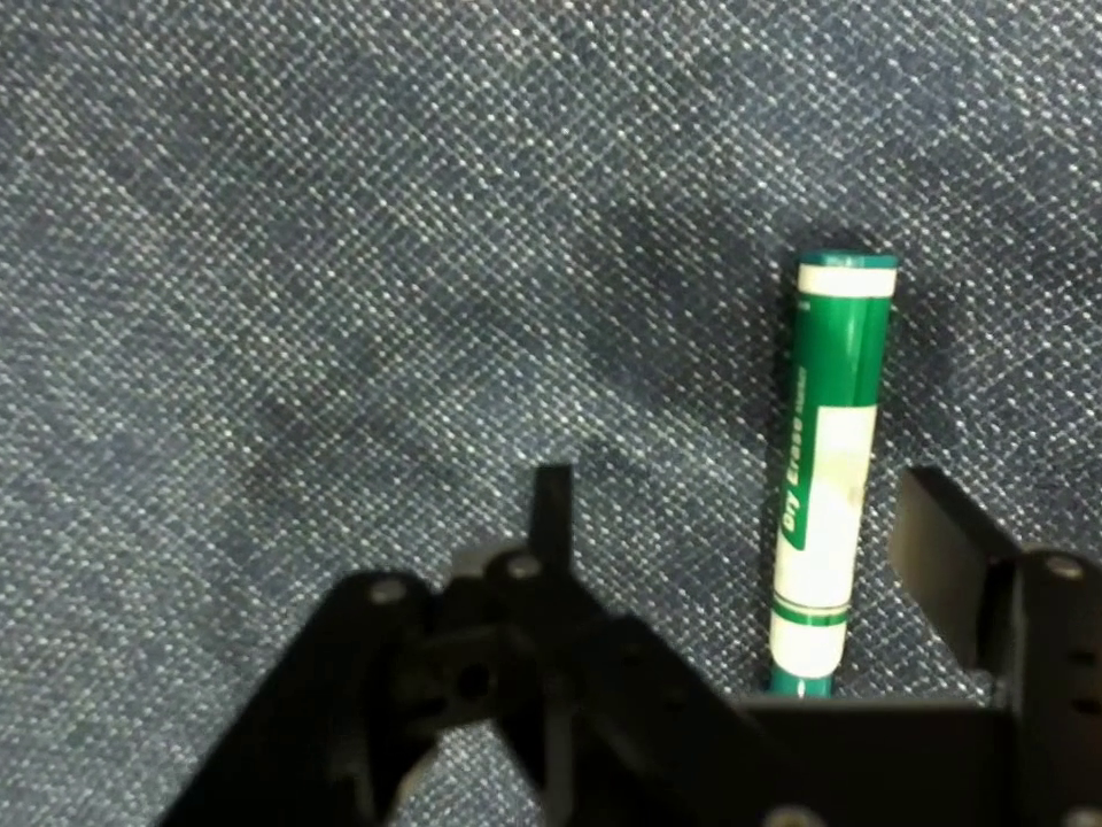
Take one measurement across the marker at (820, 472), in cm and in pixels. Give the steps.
Actual span ≈ 1.8 cm
Endpoints: (786, 468), (866, 479)
Span in pixels = √((866 − 786)² + (479 − 468)²) = 81 px
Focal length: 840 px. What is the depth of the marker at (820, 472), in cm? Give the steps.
Distance = focal length × actual span / span in pixels = 840 × 1.8 / 81 = 18.7 cm
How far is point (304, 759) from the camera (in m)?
0.085
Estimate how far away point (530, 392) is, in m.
0.199
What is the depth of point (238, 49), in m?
0.182
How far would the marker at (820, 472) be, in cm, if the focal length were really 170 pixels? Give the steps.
Distance = focal length × actual span / span in pixels = 170 × 1.8 / 81 = 3.8 cm
